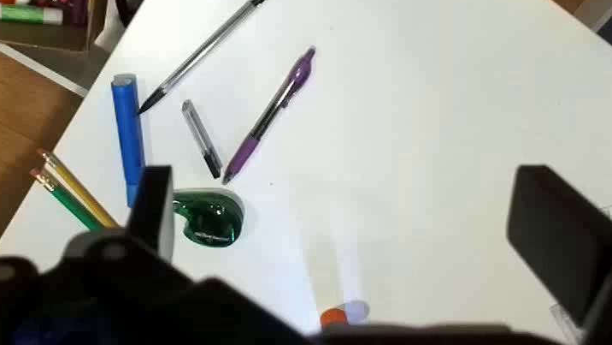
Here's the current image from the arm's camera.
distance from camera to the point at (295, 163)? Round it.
22 in.
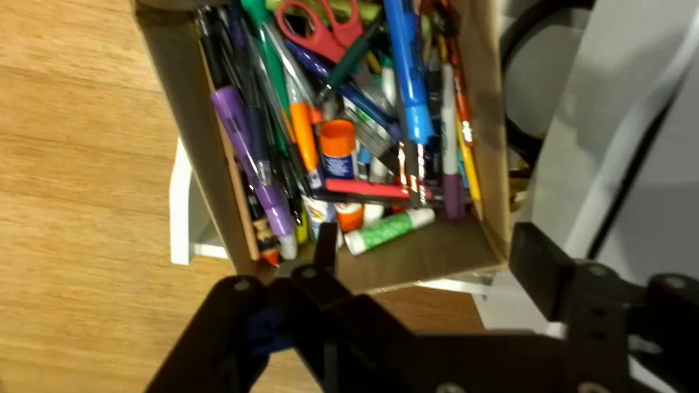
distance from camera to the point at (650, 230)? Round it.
8 in.
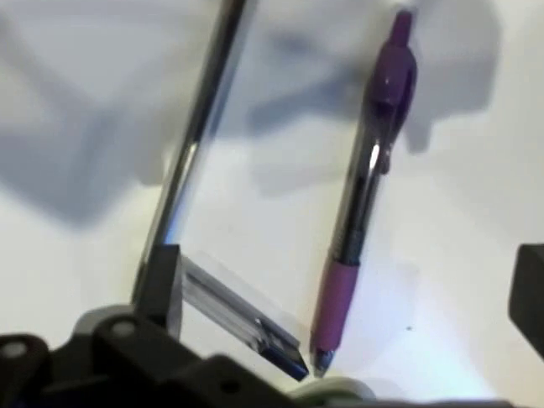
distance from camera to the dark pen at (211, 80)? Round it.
7 in.
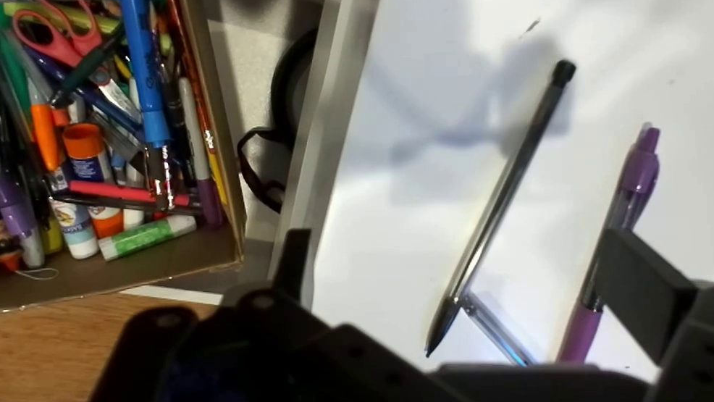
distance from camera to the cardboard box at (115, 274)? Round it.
17 in.
